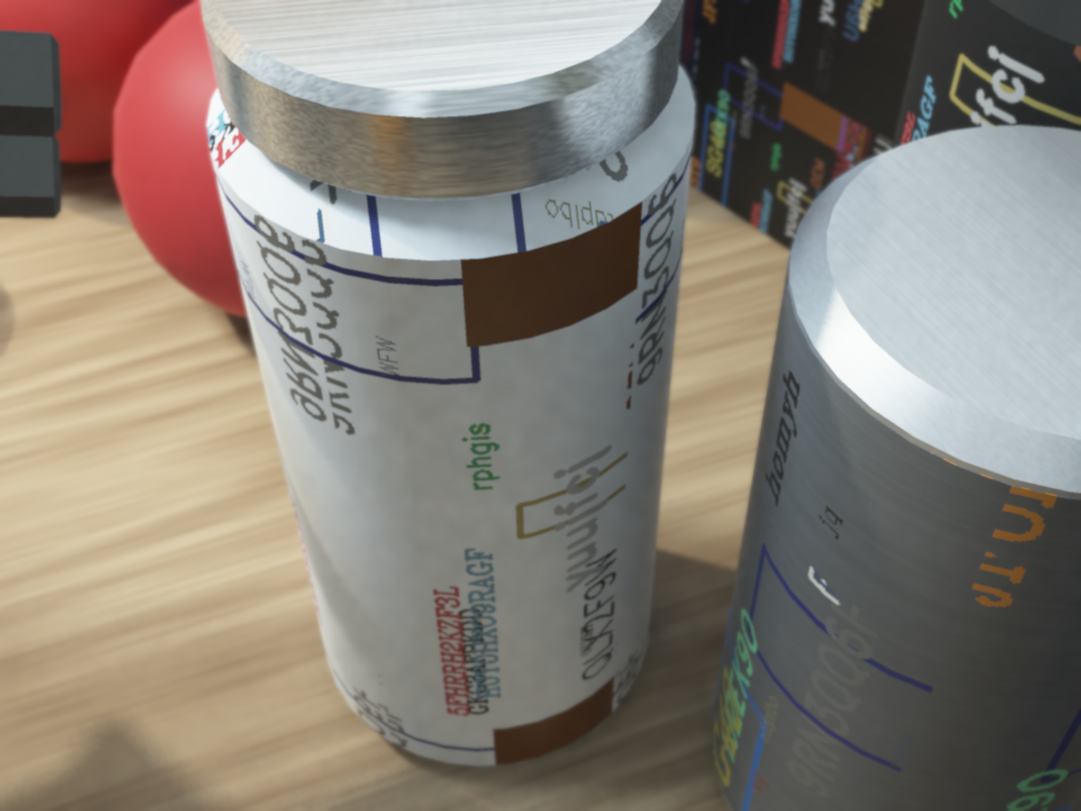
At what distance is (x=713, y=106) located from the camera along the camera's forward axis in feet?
1.132

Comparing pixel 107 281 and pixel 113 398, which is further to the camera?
pixel 107 281

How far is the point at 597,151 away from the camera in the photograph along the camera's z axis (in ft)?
0.507

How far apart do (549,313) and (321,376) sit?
0.109 feet

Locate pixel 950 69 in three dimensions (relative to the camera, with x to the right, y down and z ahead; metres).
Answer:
(0.065, -0.053, 0.209)

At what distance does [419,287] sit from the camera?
0.518 feet

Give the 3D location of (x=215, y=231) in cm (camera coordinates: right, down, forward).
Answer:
(-7.0, -3.8, 28.6)

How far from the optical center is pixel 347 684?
0.244 m

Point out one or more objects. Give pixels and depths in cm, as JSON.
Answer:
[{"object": "jar", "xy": [464, 339], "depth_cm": 16.4}]

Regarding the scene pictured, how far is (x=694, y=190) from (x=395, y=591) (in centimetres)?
19.6

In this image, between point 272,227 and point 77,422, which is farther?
point 77,422

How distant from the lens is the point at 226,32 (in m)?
0.153

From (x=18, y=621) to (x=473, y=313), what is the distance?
159mm

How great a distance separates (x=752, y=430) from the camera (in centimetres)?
30.7

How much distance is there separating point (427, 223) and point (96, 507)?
16.8 cm

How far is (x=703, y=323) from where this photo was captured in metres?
0.332

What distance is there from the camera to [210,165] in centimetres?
28.0

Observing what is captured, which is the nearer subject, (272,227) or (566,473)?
(272,227)
